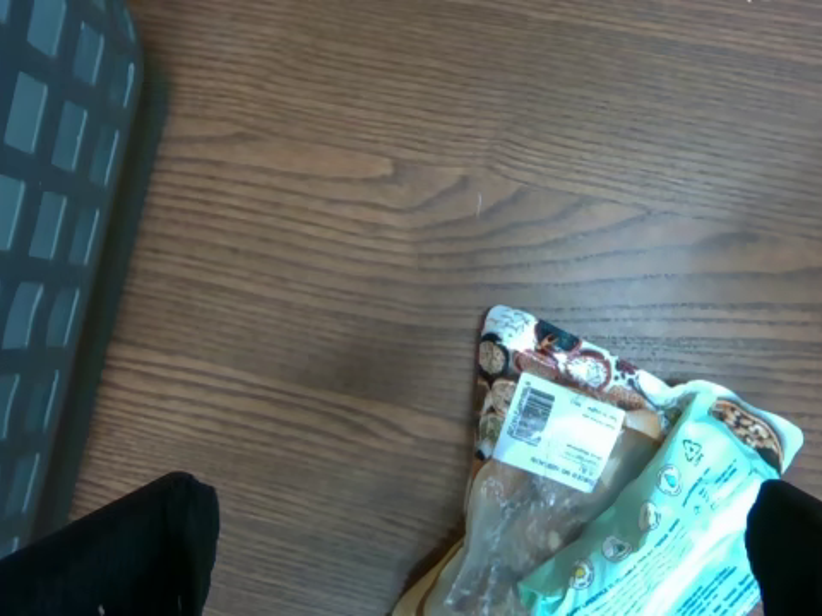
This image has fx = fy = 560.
Prompt: What's the planar correction from the current tool axis to the grey basket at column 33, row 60? Use cm.
Response: left by 15.2 centimeters; up by 6.6 centimeters

Prompt: Give the depth of the grey basket relative to the camera. Use cm.
Response: approximately 18.9 centimeters

